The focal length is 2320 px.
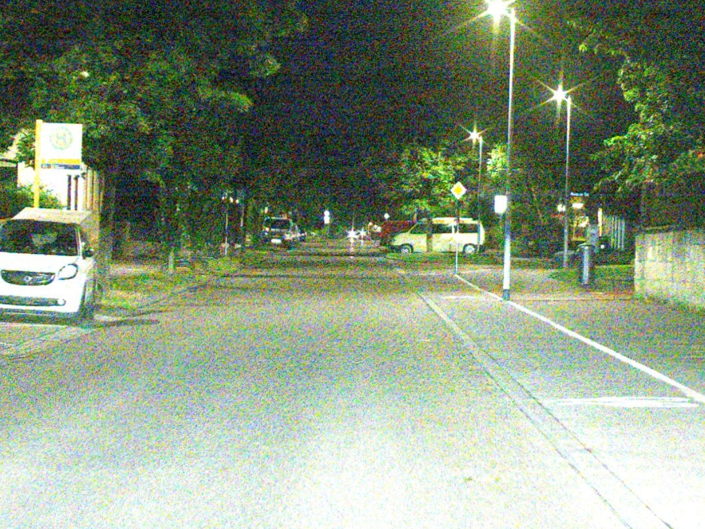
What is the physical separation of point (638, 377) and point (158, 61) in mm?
22929

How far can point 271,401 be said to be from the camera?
19810 mm

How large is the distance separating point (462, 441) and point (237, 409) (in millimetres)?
2945

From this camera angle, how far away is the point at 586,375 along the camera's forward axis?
23.0 m

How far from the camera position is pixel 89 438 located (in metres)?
15.9

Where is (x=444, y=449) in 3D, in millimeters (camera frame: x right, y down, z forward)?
(628, 1250, 15807)

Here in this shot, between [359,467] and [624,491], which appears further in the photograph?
[359,467]

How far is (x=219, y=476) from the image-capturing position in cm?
1385

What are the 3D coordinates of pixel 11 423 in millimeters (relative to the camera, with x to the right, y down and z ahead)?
(-2506, 1164, 17119)

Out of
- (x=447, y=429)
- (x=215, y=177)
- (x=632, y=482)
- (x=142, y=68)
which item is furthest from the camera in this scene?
(x=215, y=177)

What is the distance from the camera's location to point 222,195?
71513mm

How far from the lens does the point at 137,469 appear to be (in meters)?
14.1

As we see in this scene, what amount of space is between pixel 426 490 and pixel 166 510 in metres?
1.68

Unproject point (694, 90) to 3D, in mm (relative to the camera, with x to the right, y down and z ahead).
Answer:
(6188, -3131, 41904)

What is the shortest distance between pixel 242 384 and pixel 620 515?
381 inches

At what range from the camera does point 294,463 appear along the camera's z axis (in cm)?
1478

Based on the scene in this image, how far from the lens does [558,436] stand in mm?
16887

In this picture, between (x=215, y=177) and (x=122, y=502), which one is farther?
(x=215, y=177)

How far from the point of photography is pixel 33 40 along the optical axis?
154 feet

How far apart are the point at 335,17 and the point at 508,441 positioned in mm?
30940

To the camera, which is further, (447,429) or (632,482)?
(447,429)

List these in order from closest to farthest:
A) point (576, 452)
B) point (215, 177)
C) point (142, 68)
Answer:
point (576, 452) < point (142, 68) < point (215, 177)

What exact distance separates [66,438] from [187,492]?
127 inches
